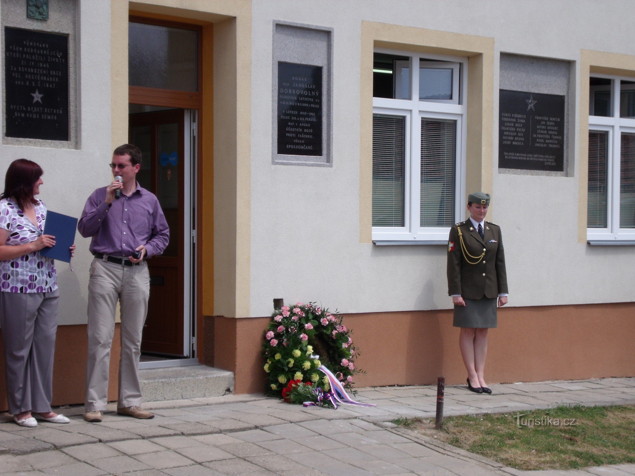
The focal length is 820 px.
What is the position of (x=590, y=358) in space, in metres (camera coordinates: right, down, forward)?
(3.01, 1.33, 9.03)

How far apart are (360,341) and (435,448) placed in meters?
2.10

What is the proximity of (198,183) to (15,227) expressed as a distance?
2.19m

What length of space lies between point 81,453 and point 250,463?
1012 mm

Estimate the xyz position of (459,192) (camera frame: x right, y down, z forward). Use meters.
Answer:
(1.48, -0.47, 8.51)

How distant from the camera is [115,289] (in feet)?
19.2

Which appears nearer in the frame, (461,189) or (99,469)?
(99,469)

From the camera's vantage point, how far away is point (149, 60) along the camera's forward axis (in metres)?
7.17

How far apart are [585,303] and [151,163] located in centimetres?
488

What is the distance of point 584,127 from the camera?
8.99 m

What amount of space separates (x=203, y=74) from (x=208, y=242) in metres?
1.52

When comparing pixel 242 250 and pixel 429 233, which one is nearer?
pixel 242 250

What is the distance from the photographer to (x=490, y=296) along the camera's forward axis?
25.5 ft

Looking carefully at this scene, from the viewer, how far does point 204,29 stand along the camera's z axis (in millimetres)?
7359

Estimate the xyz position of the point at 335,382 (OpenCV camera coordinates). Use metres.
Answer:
(0.15, 1.21, 6.85)

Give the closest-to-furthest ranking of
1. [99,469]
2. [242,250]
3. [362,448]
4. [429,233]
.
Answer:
[99,469]
[362,448]
[242,250]
[429,233]

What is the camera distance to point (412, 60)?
8234mm

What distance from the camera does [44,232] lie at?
18.2 feet

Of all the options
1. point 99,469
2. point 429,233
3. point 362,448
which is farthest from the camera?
point 429,233

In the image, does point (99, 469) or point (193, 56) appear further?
point (193, 56)

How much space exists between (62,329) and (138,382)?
753mm

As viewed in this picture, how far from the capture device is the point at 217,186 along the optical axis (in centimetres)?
726

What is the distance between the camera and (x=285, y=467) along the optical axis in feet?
16.1
